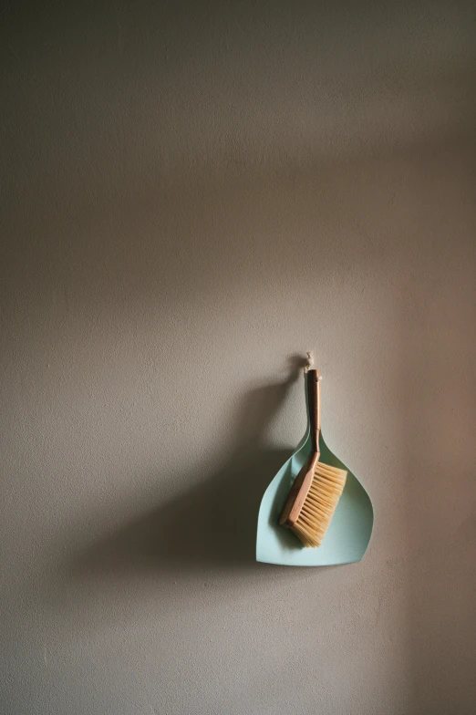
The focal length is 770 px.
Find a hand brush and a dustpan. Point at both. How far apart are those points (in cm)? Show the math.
Hand brush: at (314, 483), depth ≈ 129.7 cm
Dustpan: at (340, 526), depth ≈ 132.2 cm
Offset across the image ≈ 9.2 cm
Depth offset = 132.2 - 129.7 = 2.5 cm
Distance = sqrt(offset across the image^2 + depth offset^2) = sqrt(9.2^2 + 2.5^2) = 9.5 cm
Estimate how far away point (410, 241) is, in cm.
138.9
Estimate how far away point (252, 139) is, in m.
1.372
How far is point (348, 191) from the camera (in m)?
1.383
